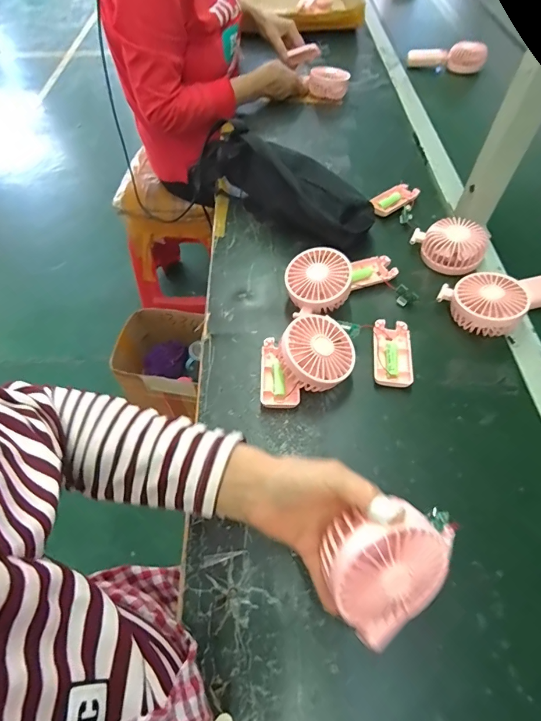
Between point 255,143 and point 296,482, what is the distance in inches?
20.43

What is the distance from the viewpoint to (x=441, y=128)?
3.322ft

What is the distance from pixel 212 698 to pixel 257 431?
0.237 metres

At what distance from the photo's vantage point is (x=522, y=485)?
15.95 inches

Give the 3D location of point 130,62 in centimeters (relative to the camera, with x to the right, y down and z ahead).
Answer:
(-25.2, -53.4, 69.3)

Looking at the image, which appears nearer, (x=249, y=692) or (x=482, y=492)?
(x=249, y=692)

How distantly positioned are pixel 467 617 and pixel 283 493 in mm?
217

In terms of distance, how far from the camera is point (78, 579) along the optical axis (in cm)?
20.2

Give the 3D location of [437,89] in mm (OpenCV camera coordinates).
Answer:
(424, -690, 984)

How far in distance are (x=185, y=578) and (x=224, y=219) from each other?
20.65 inches

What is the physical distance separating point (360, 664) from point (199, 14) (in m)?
0.963

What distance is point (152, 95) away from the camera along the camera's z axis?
0.716 meters

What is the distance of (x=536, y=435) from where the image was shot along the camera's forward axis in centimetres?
43.3

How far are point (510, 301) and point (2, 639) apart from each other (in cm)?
55.5

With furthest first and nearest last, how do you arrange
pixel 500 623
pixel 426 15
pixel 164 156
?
pixel 426 15 > pixel 164 156 > pixel 500 623

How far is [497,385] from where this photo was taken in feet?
1.554

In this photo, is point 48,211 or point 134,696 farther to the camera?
point 48,211

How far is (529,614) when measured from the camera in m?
0.348

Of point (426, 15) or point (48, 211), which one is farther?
point (48, 211)

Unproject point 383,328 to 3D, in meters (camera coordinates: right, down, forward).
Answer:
(0.148, -0.042, 0.510)

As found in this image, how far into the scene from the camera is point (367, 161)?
75.3 centimetres

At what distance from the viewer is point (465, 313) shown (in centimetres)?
50.0

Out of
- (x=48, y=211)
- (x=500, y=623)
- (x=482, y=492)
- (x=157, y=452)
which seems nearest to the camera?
(x=157, y=452)
